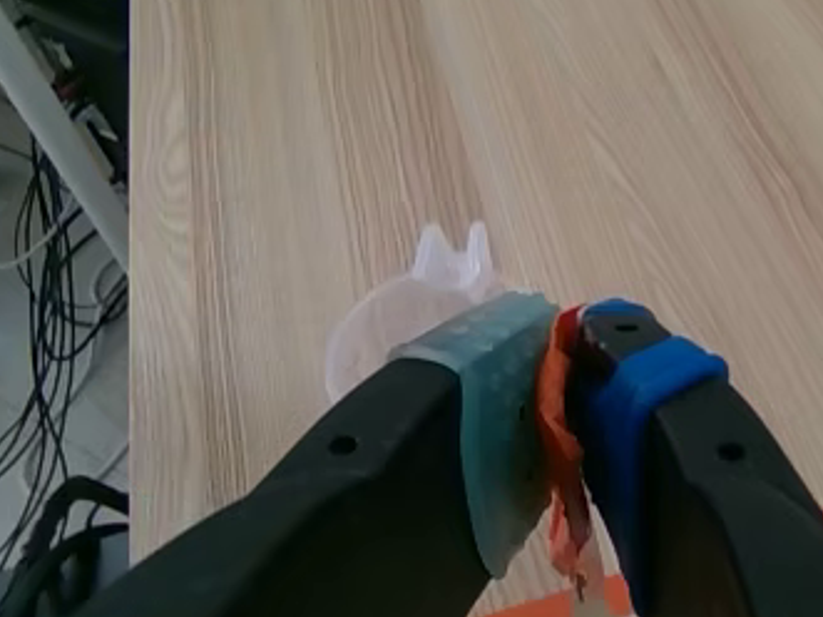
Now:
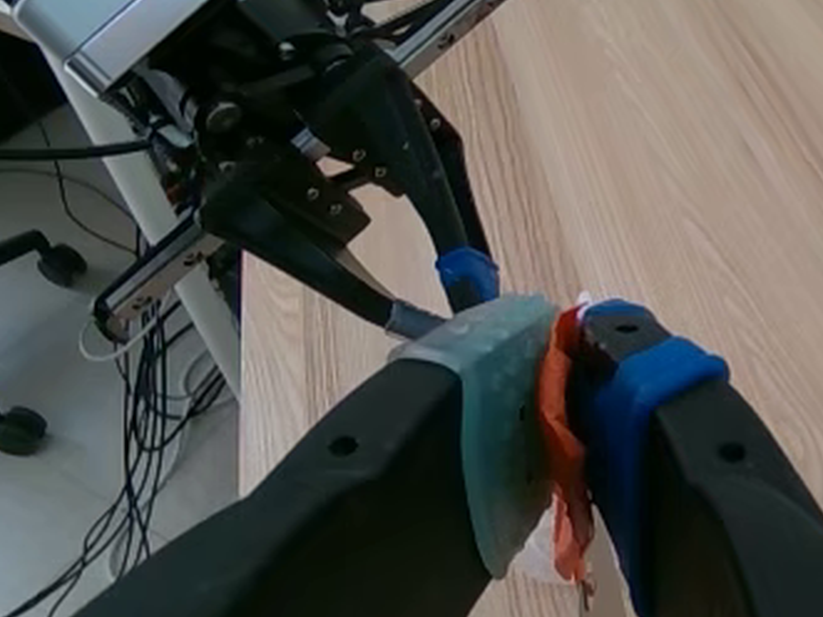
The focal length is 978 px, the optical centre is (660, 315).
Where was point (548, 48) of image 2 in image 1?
out of view
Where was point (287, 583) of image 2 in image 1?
on the gripper
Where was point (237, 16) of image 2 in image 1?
moved
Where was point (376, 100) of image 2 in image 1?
moved
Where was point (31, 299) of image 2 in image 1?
out of view
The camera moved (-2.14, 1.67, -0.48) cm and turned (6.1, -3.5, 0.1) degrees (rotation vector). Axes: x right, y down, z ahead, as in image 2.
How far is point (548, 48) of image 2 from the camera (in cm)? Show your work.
Same point in image 1: out of view, so can't triangulate
Depth: about 78.2 cm
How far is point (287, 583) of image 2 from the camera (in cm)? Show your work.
Same point in image 1: it moves with the camera, so can't triangulate
Depth: about 7.4 cm
